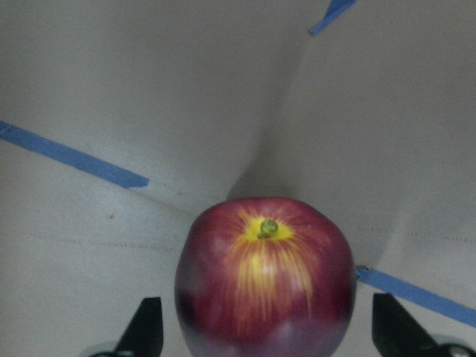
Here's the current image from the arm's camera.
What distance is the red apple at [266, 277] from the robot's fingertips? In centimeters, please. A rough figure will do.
The gap is 5 cm.
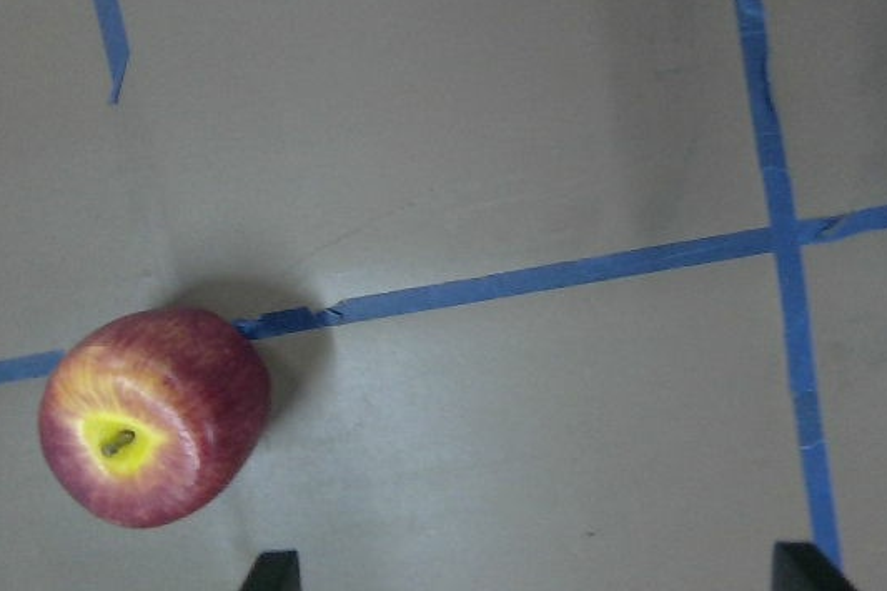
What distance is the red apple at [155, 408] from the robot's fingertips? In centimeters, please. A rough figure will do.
The gap is 16 cm.
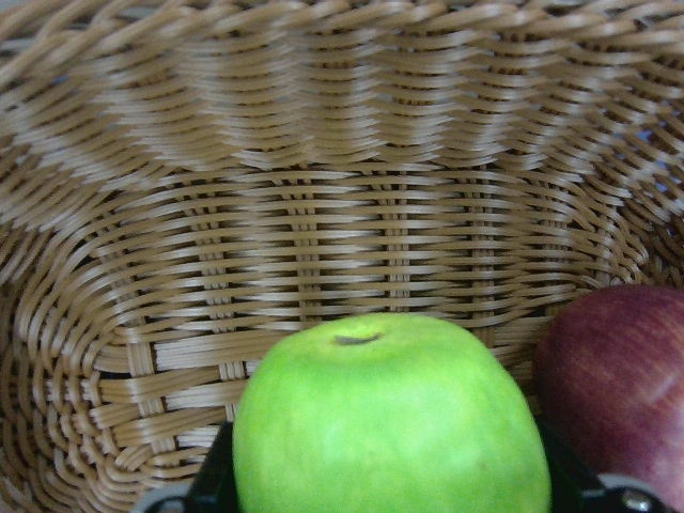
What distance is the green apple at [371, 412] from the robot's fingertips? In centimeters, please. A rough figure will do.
The gap is 5 cm.
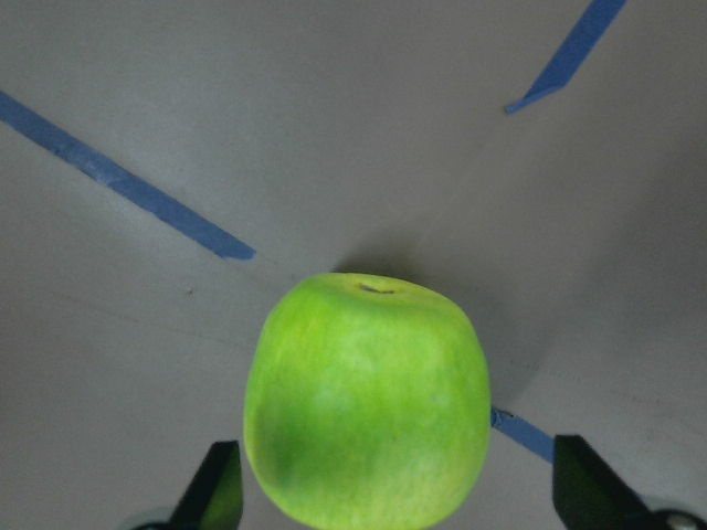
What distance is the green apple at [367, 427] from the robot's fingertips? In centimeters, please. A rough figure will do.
The gap is 3 cm.
